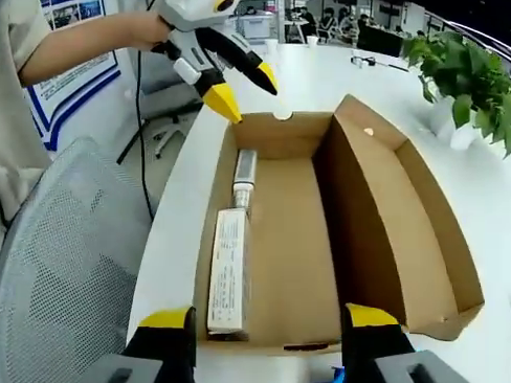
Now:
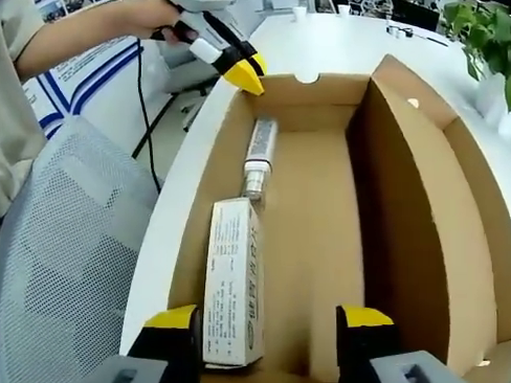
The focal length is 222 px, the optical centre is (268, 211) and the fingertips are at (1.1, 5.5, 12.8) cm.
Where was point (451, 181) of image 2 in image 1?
[398, 191]
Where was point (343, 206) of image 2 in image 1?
[313, 217]
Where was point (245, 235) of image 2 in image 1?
[242, 236]
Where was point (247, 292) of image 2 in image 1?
[243, 277]
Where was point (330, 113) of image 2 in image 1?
[300, 144]
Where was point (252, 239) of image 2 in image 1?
[246, 240]
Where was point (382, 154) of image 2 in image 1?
[342, 175]
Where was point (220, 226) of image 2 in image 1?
[223, 227]
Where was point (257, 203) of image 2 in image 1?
[247, 214]
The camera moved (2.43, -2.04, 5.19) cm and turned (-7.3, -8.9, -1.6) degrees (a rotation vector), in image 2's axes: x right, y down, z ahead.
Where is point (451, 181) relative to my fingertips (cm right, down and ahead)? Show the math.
Same point in image 1: (398, 191)
Lens distortion: too large to triangulate
Depth ≈ 15.5 cm
Right of the camera ≈ 17.5 cm
Down from the camera ≈ -2.9 cm
From the fingertips = (right, down, depth) - fingertips = (17.5, -2.9, 15.5) - (1.1, 5.5, 12.8) = (16.4, -8.4, 2.7) cm
Between the fingers? no
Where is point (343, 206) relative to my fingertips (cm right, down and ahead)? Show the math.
Same point in image 1: (313, 217)
Lens distortion: small
Without the rotation = (313, 217) rotated by (7.3, 8.9, 1.6) degrees = (351, 190)
Shift in y = 190 - 206 = -16 px
Pixels from centre = 190 - 211 = -21 px
Depth = (focal length · move down - pixels from centre · move ahead) / shift = (222 · (-2.04) - (-21) · 5.19) / (-16) = (-452.88 - (-108.99)) / (-16) = -343.89 / (-16) = 21.5 cm
Right of the camera ≈ 7.7 cm
Down from the camera ≈ -0.5 cm
From the fingertips = (right, down, depth) - fingertips = (7.7, -0.5, 21.5) - (1.1, 5.5, 12.8) = (6.6, -6.0, 8.7) cm
Between the fingers? no
